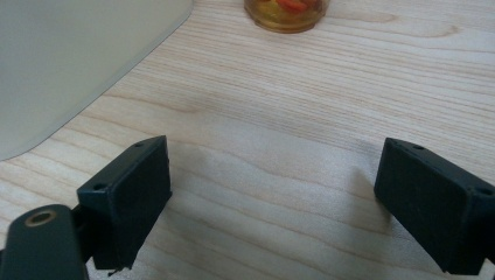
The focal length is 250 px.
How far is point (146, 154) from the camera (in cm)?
7.5
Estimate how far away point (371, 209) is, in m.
0.097
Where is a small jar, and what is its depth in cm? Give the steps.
Position in the image: (283, 15)
Edge pixels: (251, 16), (321, 16)
Span in the image = 321 - 251 = 70 px
Actual span ~ 3.9 cm
Depth = focal length * actual span / span in the image = 250 * 3.9 / 70 = 13.9 cm
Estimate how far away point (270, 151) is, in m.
0.109
